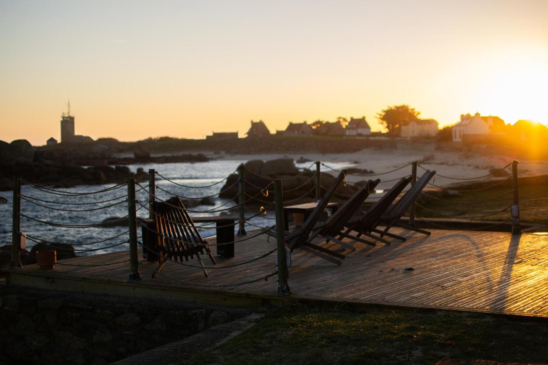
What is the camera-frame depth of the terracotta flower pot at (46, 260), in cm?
715.2
